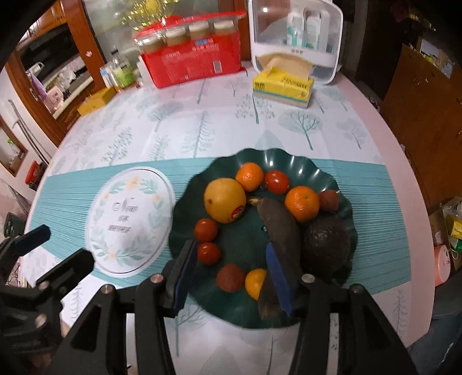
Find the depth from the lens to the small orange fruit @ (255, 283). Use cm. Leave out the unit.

16.8

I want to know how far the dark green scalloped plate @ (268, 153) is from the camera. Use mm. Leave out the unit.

253

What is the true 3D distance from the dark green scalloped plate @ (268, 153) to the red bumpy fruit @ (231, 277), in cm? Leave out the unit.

17.9

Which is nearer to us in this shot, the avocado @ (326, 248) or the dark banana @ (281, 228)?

avocado

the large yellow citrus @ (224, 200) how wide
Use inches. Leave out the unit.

2.0

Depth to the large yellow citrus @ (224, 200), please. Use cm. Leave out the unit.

19.8

